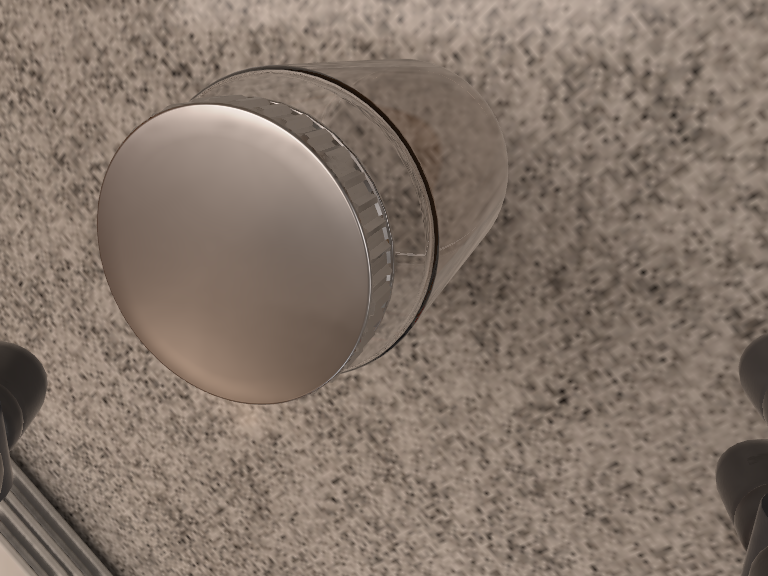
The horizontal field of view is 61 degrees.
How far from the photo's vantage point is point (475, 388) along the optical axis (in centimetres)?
34.2

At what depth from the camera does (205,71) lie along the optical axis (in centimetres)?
33.5

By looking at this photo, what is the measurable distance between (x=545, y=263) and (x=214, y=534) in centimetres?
30.1

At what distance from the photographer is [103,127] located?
0.369 m

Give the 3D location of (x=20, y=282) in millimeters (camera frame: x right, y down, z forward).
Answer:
(-242, -4, 433)

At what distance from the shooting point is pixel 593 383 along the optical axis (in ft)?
1.047

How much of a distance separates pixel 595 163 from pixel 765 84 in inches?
2.72

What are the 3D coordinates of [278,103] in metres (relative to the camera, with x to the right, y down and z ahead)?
(-0.028, -0.049, 0.172)

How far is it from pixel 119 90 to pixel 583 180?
0.824 feet

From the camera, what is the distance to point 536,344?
32.3 centimetres

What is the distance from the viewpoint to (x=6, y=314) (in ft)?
1.471

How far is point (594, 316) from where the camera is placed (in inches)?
12.13

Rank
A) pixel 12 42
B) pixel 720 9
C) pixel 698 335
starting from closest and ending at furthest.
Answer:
pixel 720 9 → pixel 698 335 → pixel 12 42

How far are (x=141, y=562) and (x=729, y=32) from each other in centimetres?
49.8

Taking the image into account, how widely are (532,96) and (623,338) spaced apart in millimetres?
120

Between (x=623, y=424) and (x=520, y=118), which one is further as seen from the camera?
(x=623, y=424)

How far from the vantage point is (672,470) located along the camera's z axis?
0.320m

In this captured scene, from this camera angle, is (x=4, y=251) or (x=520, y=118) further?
(x=4, y=251)

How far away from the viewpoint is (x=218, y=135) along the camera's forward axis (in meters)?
0.162

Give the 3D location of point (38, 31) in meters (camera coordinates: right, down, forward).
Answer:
(-0.193, -0.143, 0.363)

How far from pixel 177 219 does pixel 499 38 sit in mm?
175

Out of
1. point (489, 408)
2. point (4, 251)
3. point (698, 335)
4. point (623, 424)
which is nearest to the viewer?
point (698, 335)

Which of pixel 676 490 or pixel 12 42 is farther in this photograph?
pixel 12 42
